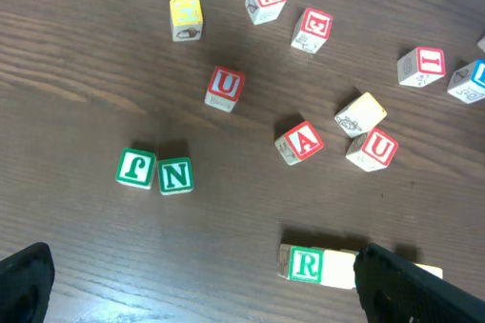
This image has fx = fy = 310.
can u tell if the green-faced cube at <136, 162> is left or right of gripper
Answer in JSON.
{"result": "left"}
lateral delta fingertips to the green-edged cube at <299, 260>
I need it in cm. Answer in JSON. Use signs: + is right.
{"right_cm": 8.7}
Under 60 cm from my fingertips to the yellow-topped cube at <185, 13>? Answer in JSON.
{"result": true}
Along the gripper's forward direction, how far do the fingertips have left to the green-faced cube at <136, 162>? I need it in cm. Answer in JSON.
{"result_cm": 17.1}
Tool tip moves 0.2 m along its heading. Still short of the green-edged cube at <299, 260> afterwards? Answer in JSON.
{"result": false}
